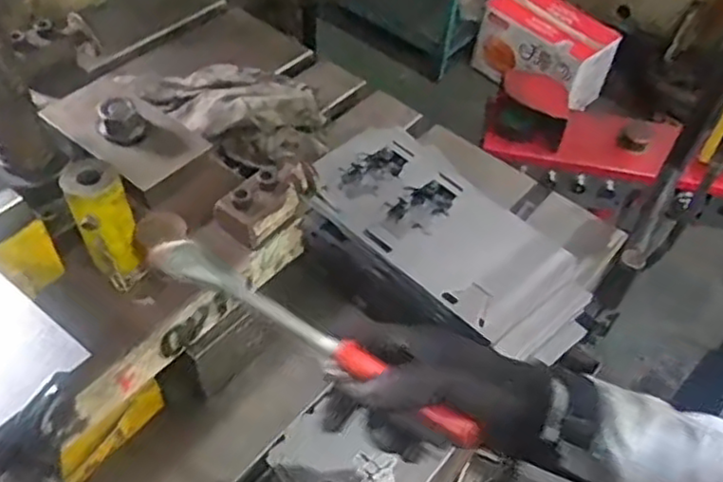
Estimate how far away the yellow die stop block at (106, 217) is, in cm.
52.3
